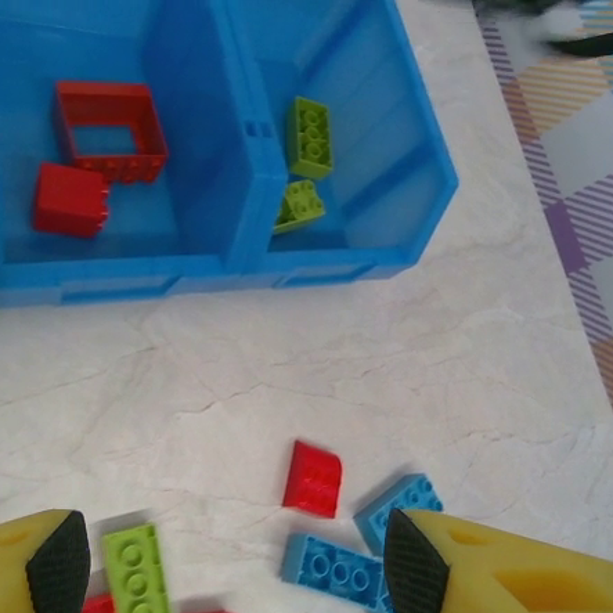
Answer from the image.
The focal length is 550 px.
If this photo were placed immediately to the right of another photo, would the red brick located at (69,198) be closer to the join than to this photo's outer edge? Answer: Yes
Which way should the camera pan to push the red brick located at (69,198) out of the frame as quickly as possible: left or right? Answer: Right
